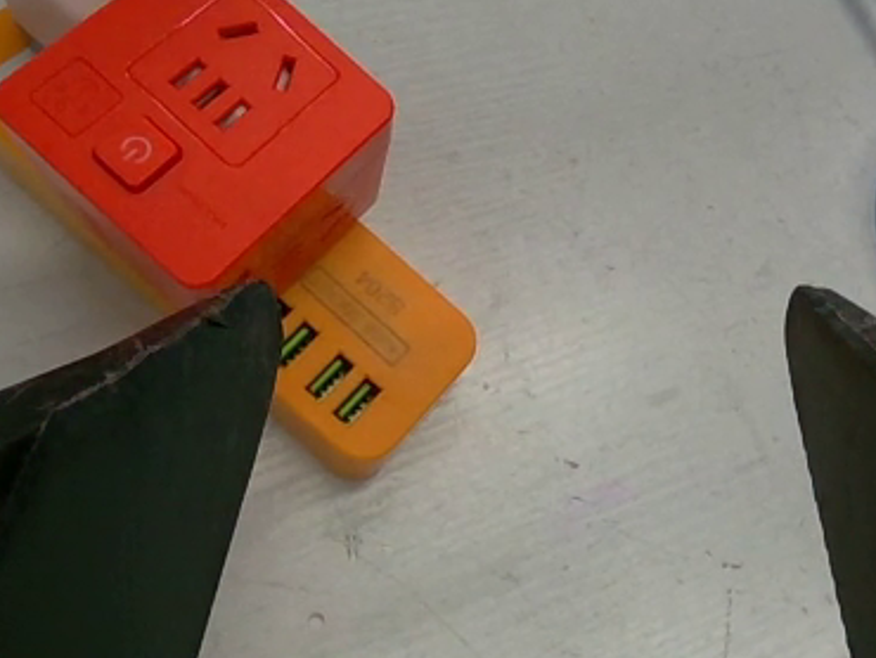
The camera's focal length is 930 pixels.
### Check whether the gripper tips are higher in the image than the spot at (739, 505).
Yes.

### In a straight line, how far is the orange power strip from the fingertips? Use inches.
Roughly 4.1 in.

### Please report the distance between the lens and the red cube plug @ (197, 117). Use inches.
Roughly 7.4 in.

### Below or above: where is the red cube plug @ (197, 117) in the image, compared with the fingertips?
Above.

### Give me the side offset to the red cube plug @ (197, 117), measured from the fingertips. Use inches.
Left 2.7 in.

